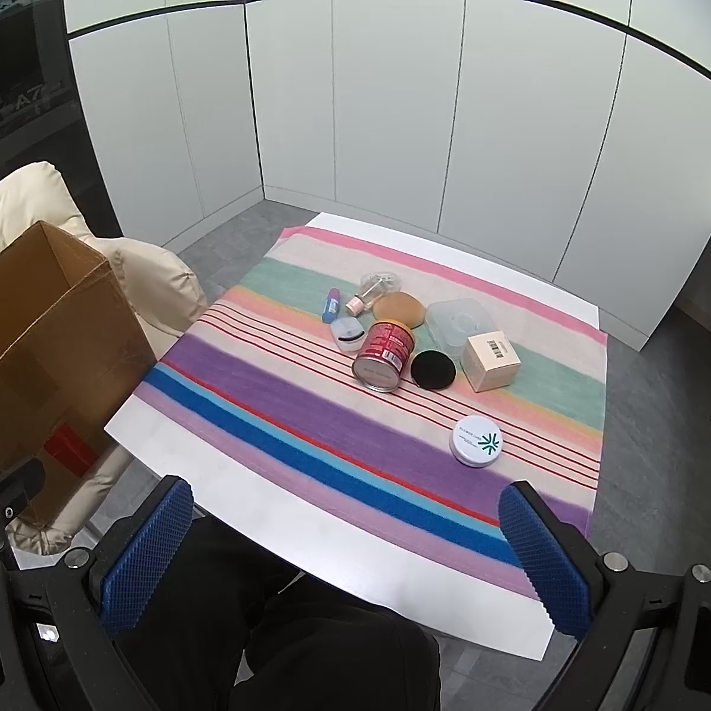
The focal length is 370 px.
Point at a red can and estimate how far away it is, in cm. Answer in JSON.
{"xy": [379, 364], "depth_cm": 37.5}
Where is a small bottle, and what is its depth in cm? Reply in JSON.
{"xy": [382, 283], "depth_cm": 47.7}
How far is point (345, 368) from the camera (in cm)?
43.0
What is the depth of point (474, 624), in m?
0.257
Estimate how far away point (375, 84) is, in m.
0.951
